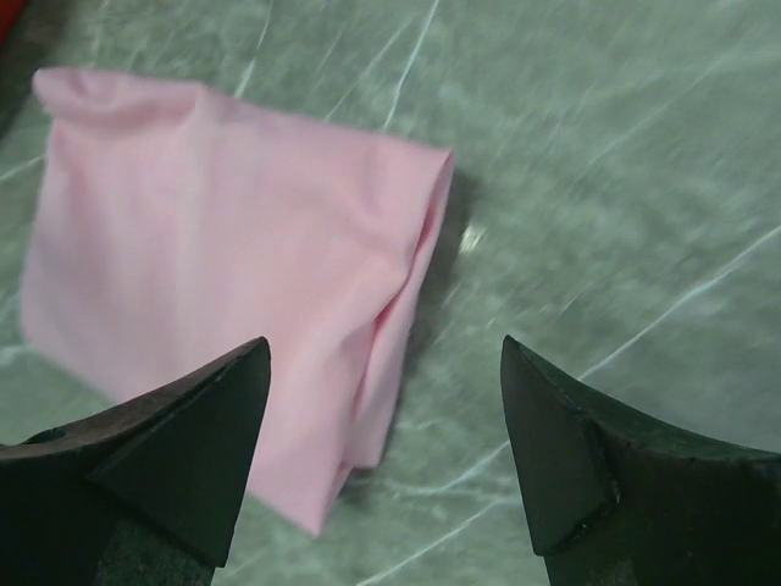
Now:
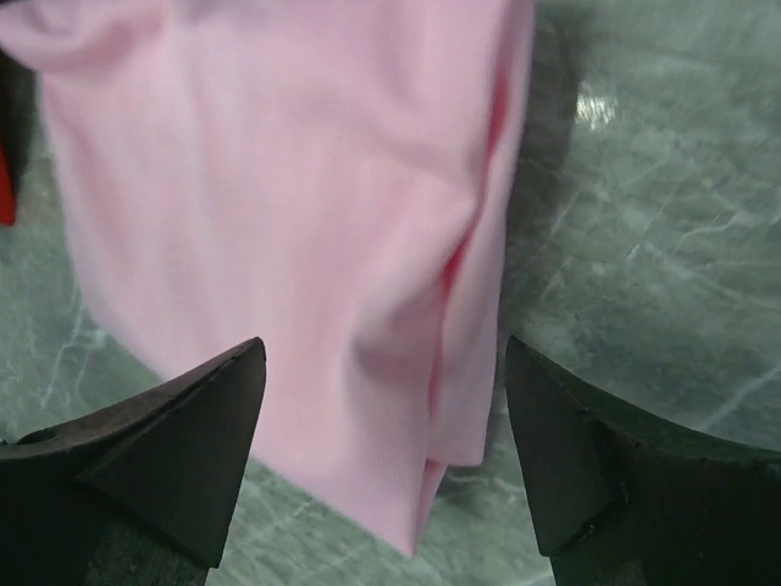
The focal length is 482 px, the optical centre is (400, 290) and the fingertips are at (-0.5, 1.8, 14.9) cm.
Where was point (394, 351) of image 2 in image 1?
[336, 369]
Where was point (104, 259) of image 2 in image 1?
[70, 281]
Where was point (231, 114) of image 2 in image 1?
[236, 190]
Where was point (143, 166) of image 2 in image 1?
[136, 211]
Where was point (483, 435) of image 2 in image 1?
[382, 444]
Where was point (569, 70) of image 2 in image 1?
[464, 210]
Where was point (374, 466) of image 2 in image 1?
[301, 458]
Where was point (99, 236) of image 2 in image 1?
[71, 260]
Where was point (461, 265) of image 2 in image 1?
[391, 313]
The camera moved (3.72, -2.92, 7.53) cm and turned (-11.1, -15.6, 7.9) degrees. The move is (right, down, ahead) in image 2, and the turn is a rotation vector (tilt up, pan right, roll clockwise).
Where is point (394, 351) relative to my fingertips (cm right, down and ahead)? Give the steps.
Same point in image 1: (336, 369)
Lens distortion: small
Corrected for the turn = (336, 369) rotated by (11.1, 15.6, -7.9) degrees = (473, 274)
Parallax in x = 473 − 394 = 79 px
Pixels from centre = 473 − 400 = 73 px
Depth = (focal length × move right − pixels from centre × move ahead) ÷ parallax = (482 × 3.72 − 73 × 7.53) ÷ 79 = (1793.04 − 549.69) ÷ 79 = 1243.35 ÷ 79 = 15.7 cm
Right of the camera = (x − centre x) × depth ÷ focal length = (394 − 400) × 15.7 ÷ 482 = -0.2 cm
Down from the camera = (y − centre y) × depth ÷ focal length = (351 − 290) × 15.7 ÷ 482 = 2.0 cm
From the fingertips = (right, down, depth) − fingertips = (-0.2, 2.0, 15.7) − (-0.5, 1.8, 14.9) = (0.3, 0.2, 0.8) cm
Between the fingers? yes
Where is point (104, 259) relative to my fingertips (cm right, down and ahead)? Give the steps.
Same point in image 1: (70, 281)
Lens distortion: small
Corrected for the turn = (70, 281) rotated by (11.1, 15.6, -7.9) degrees = (229, 225)
Parallax in x = 229 − 104 = 125 px
Pixels from centre = 229 − 400 = -171 px
Depth = (focal length × move right − pixels from centre × move ahead) ÷ parallax = (482 × 3.72 − (-171) × 7.53) ÷ 125 = (1793.04 − (-1287.63)) ÷ 125 = 3080.67 ÷ 125 = 24.6 cm
Right of the camera ≈ -15.3 cm
Down from the camera ≈ -1.6 cm
From the fingertips = (right, down, depth) − fingertips = (-15.3, -1.6, 24.6) − (-0.5, 1.8, 14.9) = (-14.8, -3.4, 9.7) cm
Between the fingers? no
